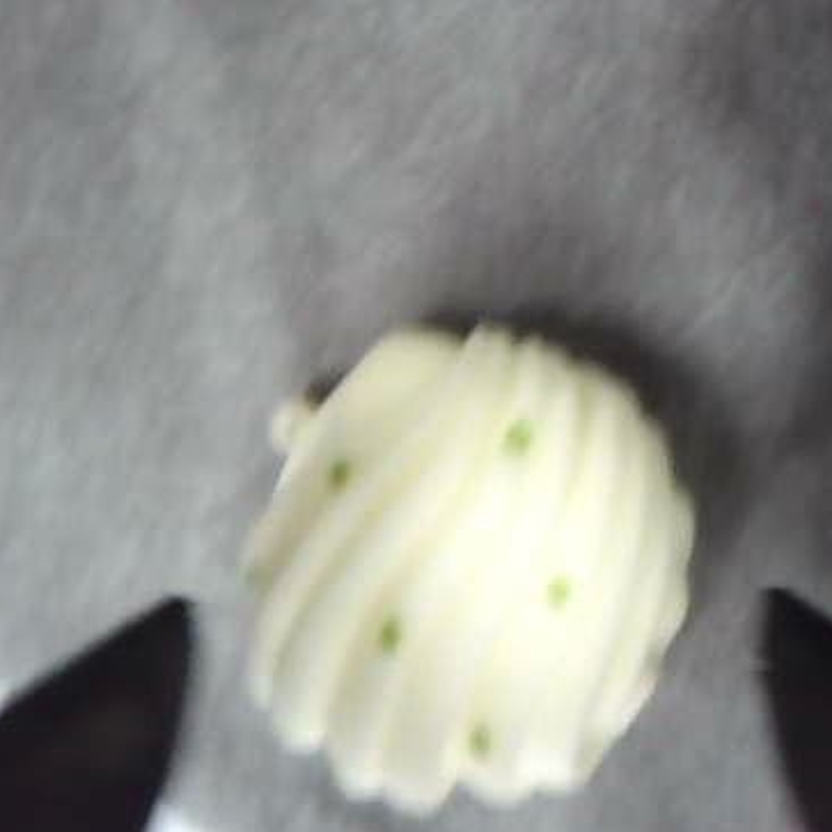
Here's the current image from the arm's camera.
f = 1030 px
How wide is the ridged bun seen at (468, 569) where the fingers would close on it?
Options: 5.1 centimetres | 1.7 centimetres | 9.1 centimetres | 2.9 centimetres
5.1 centimetres
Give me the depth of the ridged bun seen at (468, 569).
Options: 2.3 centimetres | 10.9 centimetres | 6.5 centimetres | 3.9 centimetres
10.9 centimetres
